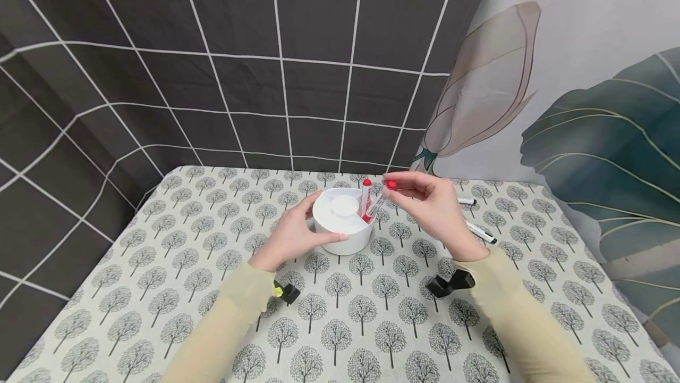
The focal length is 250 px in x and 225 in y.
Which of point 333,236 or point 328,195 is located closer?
point 333,236

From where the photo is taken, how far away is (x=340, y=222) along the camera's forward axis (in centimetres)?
44.1

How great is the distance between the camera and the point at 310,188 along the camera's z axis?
637 millimetres

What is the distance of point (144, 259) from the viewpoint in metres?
0.491

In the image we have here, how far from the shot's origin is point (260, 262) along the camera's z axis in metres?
0.378

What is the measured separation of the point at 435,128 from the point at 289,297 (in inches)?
19.47

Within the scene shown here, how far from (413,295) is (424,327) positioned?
0.191ft

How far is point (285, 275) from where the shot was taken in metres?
0.480

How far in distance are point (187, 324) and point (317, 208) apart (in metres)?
0.304

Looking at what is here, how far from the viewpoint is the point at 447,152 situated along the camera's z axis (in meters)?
0.591

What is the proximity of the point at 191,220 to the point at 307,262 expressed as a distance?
0.939ft

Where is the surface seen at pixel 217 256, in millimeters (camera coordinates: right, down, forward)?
(-241, 146, 504)

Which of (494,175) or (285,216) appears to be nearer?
(285,216)

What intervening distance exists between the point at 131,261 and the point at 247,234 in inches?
8.73

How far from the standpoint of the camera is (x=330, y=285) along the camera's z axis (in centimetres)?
46.8

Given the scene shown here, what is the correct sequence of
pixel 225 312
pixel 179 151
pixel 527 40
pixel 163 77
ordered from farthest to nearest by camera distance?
pixel 179 151
pixel 163 77
pixel 527 40
pixel 225 312

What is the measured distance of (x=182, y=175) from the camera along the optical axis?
64.8 cm

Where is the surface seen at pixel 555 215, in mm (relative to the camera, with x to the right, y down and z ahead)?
(511, 63, 583)

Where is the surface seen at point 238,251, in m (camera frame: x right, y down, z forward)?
(-0.202, 0.137, 0.513)

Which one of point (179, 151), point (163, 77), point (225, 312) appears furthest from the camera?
point (179, 151)

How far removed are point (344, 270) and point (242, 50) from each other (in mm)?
482

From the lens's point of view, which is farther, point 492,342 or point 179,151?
point 179,151

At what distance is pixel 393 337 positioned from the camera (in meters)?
0.411
